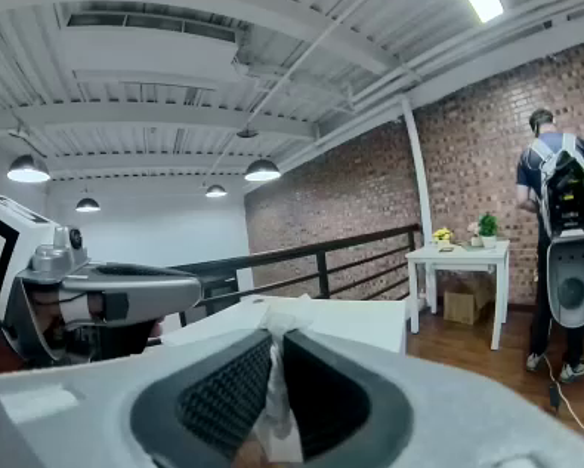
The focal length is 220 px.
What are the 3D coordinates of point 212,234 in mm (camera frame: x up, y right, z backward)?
(-36, -2131, -5754)

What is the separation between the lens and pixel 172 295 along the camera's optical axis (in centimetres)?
15.9

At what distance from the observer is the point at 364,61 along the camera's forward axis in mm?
1843

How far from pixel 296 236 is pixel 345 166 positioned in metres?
1.841

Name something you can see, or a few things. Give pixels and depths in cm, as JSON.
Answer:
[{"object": "table", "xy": [346, 319], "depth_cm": 79.7}]

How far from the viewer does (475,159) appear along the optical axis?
6.159ft

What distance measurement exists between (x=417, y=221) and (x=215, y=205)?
491.1 cm

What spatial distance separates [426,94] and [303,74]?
4.805ft

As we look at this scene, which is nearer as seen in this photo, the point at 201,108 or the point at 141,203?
the point at 201,108

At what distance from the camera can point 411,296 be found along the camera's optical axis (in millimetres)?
1886

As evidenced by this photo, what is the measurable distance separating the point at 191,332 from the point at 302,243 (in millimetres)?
3748

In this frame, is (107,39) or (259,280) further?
(259,280)

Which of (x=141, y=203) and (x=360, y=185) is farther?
(x=141, y=203)

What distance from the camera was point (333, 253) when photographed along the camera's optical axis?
3821 millimetres

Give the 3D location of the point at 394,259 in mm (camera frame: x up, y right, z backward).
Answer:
(-356, 1366, -2873)

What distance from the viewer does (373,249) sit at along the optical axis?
123.49 inches

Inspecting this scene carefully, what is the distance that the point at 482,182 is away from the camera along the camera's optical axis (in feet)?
6.098

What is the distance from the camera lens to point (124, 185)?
4575 mm
